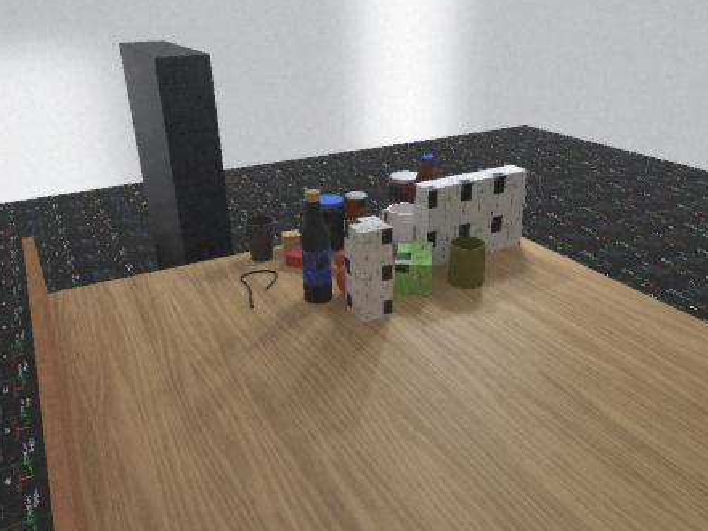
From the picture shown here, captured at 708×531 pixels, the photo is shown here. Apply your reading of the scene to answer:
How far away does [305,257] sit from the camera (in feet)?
4.158

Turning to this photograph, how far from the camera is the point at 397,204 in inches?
61.94

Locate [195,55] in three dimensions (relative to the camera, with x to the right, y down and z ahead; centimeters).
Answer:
(-59.9, -79.2, 241.2)

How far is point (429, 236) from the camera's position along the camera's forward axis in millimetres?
1419

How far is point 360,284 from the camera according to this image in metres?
1.192

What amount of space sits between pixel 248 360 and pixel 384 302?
0.289m

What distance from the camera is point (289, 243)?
1.545 metres

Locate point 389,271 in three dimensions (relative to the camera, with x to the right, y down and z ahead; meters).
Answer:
(0.067, 0.012, 1.205)

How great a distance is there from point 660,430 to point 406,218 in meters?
0.765

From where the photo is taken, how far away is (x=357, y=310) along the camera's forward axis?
1233mm

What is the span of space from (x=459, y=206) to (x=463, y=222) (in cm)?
4.2

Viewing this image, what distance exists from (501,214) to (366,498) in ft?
2.903

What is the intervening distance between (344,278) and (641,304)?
0.598 metres

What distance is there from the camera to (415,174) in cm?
164.8

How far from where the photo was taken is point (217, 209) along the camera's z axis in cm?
266.1

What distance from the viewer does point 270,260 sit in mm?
1515

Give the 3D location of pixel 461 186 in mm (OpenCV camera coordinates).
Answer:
(240, -175, 1414)
